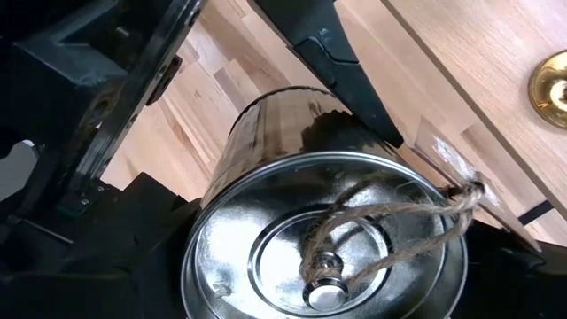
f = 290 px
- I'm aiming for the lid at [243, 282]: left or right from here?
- Left.
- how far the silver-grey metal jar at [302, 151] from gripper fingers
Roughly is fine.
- Roughly 4 cm.
